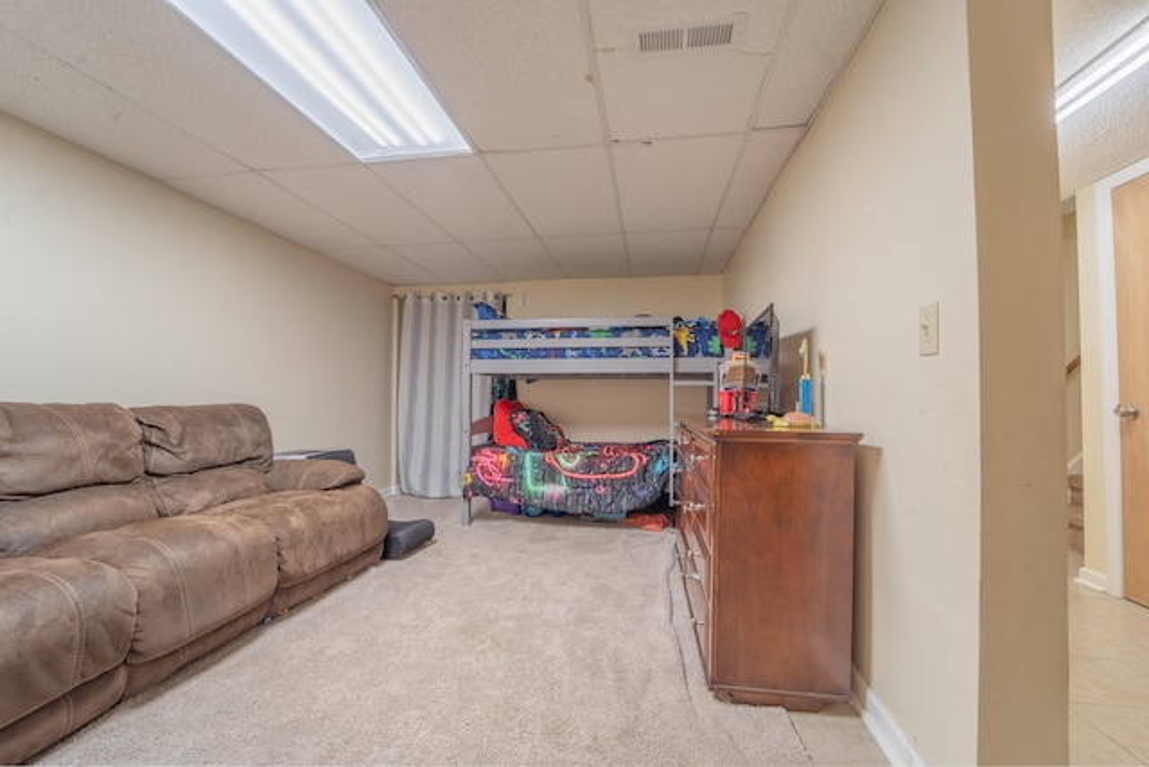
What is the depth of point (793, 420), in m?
1.439
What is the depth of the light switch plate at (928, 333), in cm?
102.9
